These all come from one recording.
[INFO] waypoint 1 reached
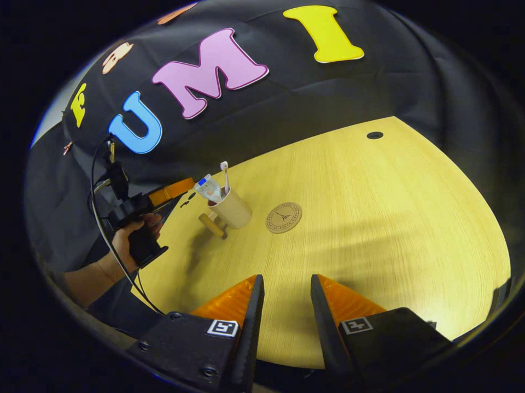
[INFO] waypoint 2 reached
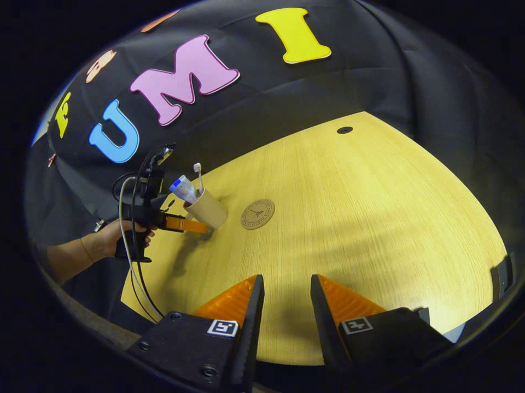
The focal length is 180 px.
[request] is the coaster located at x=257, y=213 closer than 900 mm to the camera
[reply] Yes.
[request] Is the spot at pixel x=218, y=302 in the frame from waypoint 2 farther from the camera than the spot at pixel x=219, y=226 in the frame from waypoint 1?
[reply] No.
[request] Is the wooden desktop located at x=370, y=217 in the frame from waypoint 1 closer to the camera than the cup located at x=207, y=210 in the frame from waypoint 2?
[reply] Yes.
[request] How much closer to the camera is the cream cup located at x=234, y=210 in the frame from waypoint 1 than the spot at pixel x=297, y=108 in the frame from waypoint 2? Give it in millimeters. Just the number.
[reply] 117
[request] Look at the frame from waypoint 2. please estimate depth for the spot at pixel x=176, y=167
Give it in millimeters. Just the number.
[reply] 753
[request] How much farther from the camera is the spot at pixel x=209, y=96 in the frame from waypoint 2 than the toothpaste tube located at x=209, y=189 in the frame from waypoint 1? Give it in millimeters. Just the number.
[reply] 105
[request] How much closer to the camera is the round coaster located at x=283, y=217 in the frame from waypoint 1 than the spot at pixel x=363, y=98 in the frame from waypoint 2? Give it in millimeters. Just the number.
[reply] 80
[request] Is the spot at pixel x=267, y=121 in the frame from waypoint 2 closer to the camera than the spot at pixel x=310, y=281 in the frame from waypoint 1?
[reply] No.
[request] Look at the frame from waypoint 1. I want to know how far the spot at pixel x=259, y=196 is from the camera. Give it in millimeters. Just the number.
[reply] 520
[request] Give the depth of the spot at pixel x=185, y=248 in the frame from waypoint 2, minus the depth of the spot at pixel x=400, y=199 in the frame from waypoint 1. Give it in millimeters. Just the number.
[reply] 214
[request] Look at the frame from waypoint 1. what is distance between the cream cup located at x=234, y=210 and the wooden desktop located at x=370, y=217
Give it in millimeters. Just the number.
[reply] 307
